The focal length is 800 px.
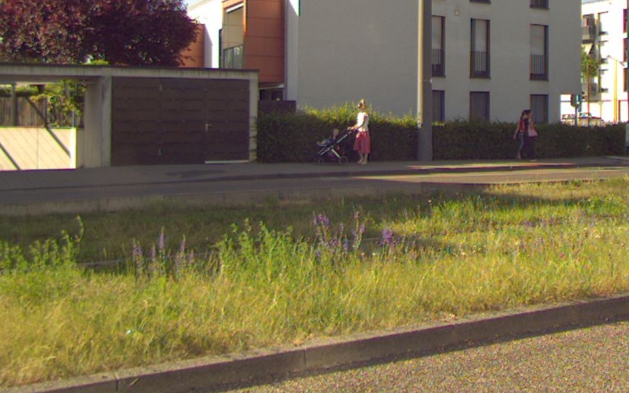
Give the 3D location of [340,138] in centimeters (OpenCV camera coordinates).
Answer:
(76, -162, 2307)

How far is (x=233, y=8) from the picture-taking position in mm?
30624

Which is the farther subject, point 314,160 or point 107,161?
point 314,160

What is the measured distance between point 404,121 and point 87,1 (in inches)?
458

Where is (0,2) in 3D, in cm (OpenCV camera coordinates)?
(-1227, -738, 3183)

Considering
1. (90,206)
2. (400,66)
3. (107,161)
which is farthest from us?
(400,66)

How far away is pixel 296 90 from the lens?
27.8 meters

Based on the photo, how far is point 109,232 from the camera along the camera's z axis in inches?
376

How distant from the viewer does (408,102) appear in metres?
30.0

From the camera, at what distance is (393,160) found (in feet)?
75.6

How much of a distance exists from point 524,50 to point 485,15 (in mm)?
2407

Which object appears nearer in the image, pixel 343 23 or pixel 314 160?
pixel 314 160

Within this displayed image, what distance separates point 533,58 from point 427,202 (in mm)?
22100

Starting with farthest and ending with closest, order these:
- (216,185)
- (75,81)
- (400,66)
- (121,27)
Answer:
1. (400,66)
2. (121,27)
3. (75,81)
4. (216,185)

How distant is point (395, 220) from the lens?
1057 centimetres

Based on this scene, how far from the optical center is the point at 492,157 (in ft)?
80.3

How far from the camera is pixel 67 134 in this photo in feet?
88.6

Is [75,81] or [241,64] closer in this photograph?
[75,81]

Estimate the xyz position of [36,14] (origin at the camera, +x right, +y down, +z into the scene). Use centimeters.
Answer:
(-977, -621, 2860)

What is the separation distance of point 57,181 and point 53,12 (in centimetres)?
1177

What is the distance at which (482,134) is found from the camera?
26786 millimetres

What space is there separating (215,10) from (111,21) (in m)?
9.38

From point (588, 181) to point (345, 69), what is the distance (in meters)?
14.3
